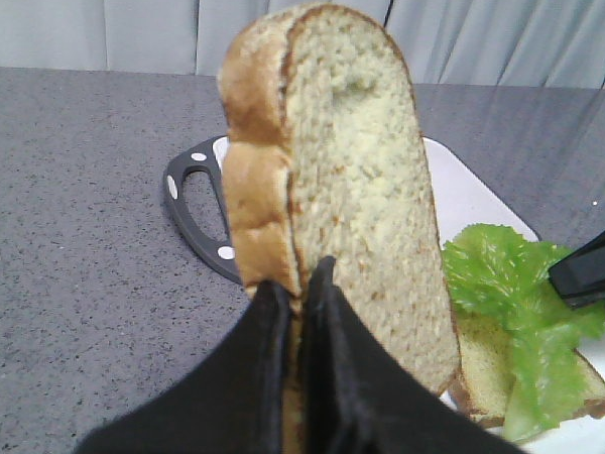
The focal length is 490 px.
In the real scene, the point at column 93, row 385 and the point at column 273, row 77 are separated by twenty-six centimetres, point to point.
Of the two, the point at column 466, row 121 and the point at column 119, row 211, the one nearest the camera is the point at column 119, row 211.
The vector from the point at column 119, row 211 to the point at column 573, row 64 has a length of eighty-seven centimetres.
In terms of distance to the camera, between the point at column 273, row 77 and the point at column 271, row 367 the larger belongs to the point at column 273, row 77.
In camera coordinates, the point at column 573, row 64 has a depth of ninety-two centimetres.
